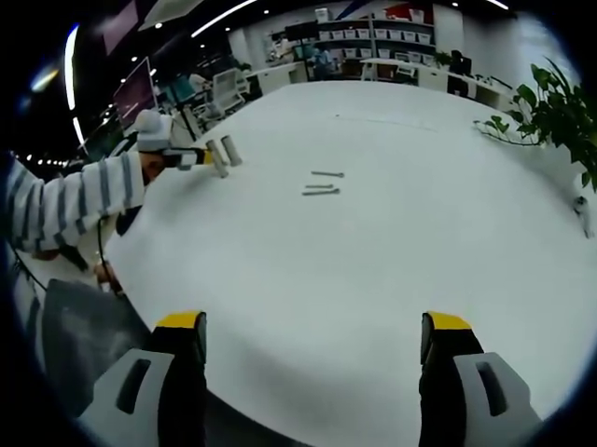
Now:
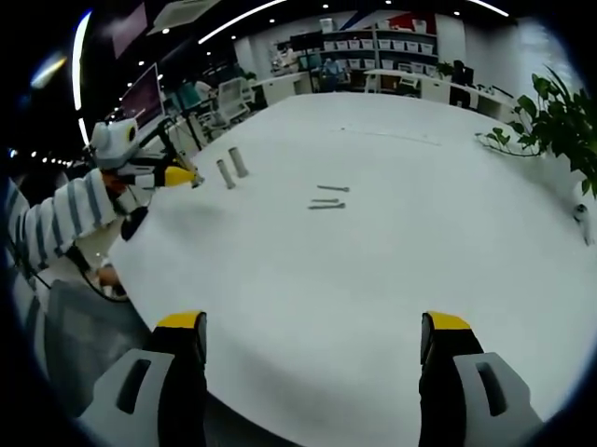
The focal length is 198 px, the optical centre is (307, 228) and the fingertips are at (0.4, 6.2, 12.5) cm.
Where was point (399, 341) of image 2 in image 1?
[398, 335]
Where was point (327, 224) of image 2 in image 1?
[321, 211]
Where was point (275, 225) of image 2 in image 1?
[269, 213]
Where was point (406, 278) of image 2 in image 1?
[402, 270]
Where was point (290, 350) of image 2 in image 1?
[289, 345]
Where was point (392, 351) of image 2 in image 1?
[391, 346]
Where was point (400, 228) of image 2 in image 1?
[397, 215]
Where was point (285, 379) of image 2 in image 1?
[285, 375]
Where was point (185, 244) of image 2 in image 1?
[180, 236]
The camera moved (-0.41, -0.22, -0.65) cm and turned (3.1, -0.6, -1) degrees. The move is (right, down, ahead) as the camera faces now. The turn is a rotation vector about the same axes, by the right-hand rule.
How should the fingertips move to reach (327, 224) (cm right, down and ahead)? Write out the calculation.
In image 1: (321, 211)
Lens distortion: small
With the camera's turn undone = (321, 211) rotated by (-3.1, 0.6, 1) degrees = (323, 222)
Disparity in x = 323 - 327 = -4 px, too small to triangulate
Estimated depth: about 26.1 cm
Right of the camera = (x - centre x) * depth / focal length = (327 - 307) * 26.1 / 198 = 2.6 cm
Down from the camera = (y - centre y) * depth / focal length = (224 - 228) * 26.1 / 198 = -0.5 cm
Offset = (right, down, depth) - fingertips = (2.6, -0.5, 26.1) - (0.4, 6.2, 12.5) = (2.2, -6.7, 13.6) cm
If I closed now, would that point be between the fingertips? no
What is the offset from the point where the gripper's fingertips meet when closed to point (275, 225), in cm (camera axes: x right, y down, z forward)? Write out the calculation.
In image 1: (269, 213)
Lens distortion: small
With the camera's turn undone = (269, 213) rotated by (-3.1, 0.6, 1) degrees = (271, 223)
Disparity in x = 271 - 275 = -4 px, too small to triangulate
Estimated depth: about 27.6 cm
Right of the camera = (x - centre x) * depth / focal length = (275 - 307) * 27.6 / 198 = -4.5 cm
Down from the camera = (y - centre y) * depth / focal length = (225 - 228) * 27.6 / 198 = -0.4 cm
Offset = (right, down, depth) - fingertips = (-4.5, -0.4, 27.6) - (0.4, 6.2, 12.5) = (-4.9, -6.6, 15.1) cm
If I closed now, would that point be between the fingertips? no
